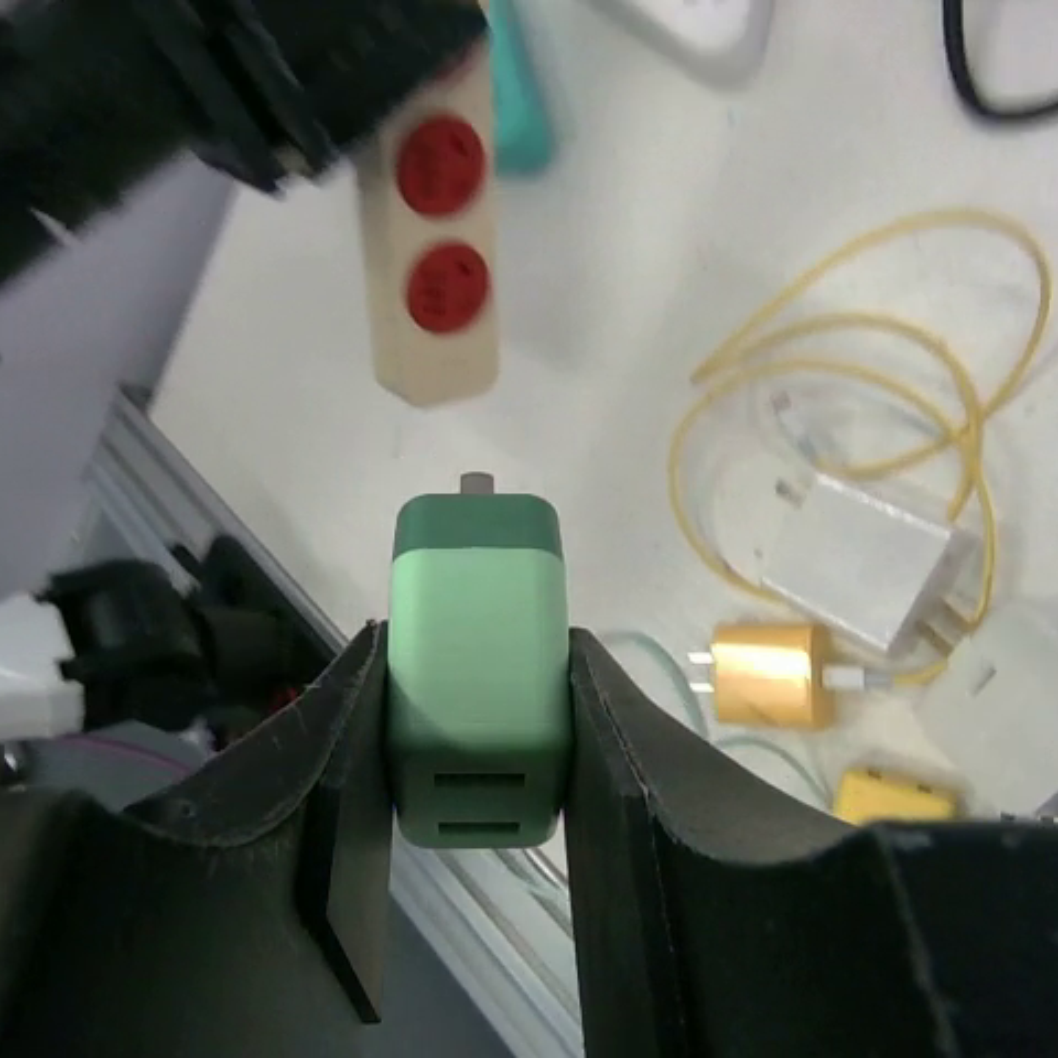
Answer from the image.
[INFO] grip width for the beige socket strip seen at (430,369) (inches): 2.0
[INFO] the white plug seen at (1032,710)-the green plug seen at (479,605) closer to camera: green plug
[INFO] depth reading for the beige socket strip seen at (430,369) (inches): 13.9
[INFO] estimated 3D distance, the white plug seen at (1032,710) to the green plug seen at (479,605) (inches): 9.6
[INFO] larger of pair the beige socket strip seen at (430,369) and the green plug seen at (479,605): beige socket strip
